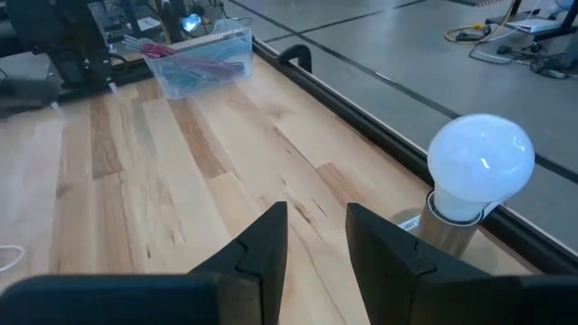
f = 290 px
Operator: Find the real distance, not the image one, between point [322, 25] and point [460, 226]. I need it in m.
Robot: 3.637m.
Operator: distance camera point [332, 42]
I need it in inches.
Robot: 118.6in.
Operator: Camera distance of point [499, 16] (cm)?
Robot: 297.3cm.
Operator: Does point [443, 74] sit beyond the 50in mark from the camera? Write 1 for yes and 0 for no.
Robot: 1
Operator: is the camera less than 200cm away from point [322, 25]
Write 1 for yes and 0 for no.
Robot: 0
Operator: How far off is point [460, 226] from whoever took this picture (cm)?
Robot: 21.1cm.
